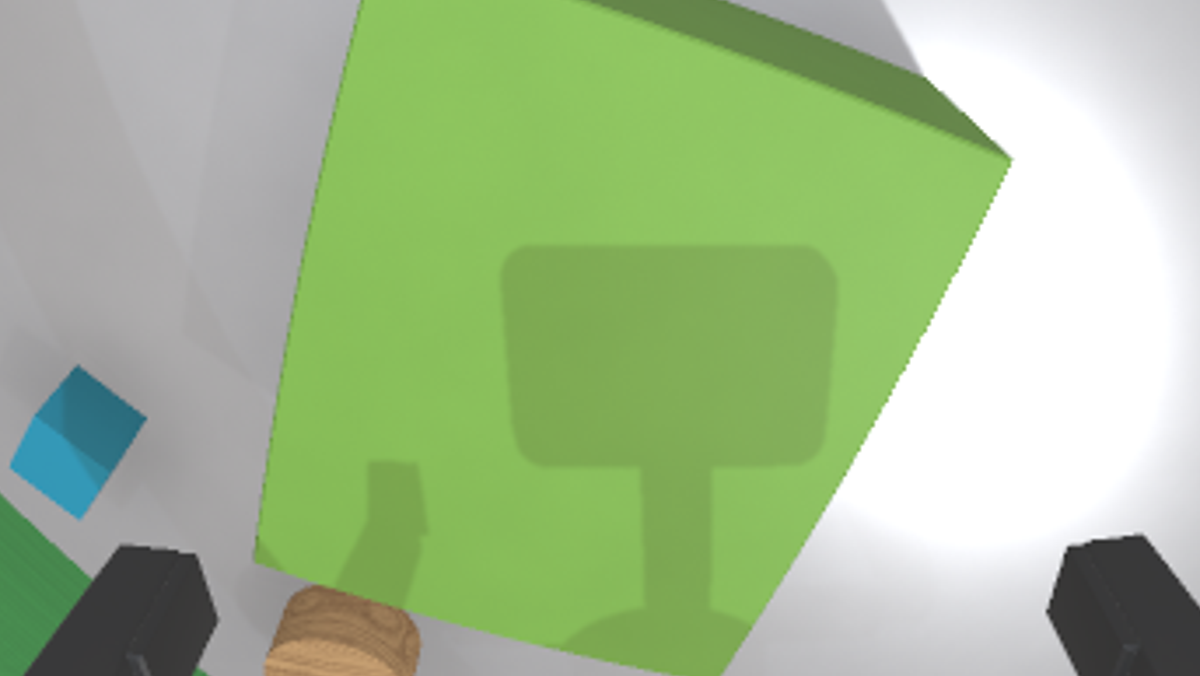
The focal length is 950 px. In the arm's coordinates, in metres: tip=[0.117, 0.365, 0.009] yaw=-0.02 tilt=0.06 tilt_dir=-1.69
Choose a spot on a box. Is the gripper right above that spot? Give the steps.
Box: at (600, 295)
Where the gripper would land: (631, 226)
Gap right in the picture: about -0.008 m
Gap up in the picture: about -0.015 m
Picture right, in the arm's axes = (cos(yaw), sin(yaw)) = (cos(-0.02), sin(-0.02)) = (1.000, -0.020)
Picture up, in the arm's axes = (-sin(yaw), cos(yaw)) = (0.020, 1.000)
Move = gap right * picture right + gap up * picture up = -0.008 * (1.000, -0.020) + (-0.015) * (0.020, 1.000) = (-0.008, -0.015) m
Target = tip + move = (0.117, 0.365) + (-0.008, -0.015) = (0.109, 0.350) m
Length of the move = sqrt((-0.008)^2 + (-0.015)^2) = 0.017 m
Lined up (within 0.02 m)? 0.017 < 0.02, so yes
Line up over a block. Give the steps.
Block: at (75, 443)
Where the gripper would land: (631, 226)
Gap right in the picture: about -0.182 m
Gap up in the picture: about -0.091 m
Picture right, in the arm's axes = (cos(yaw), sin(yaw)) = (cos(-0.02), sin(-0.02)) = (1.000, -0.020)
Picture up, in the arm's axes = (-sin(yaw), cos(yaw)) = (0.020, 1.000)
Move = gap right * picture right + gap up * picture up = -0.182 * (1.000, -0.020) + (-0.091) * (0.020, 1.000) = (-0.184, -0.087) m
Target = tip + move = (0.117, 0.365) + (-0.184, -0.087) = (-0.067, 0.278) m
Length of the move = sqrt((-0.184)^2 + (-0.087)^2) = 0.204 m
Lined up before the move (within 0.02 m)? 0.204 >= 0.02, so no
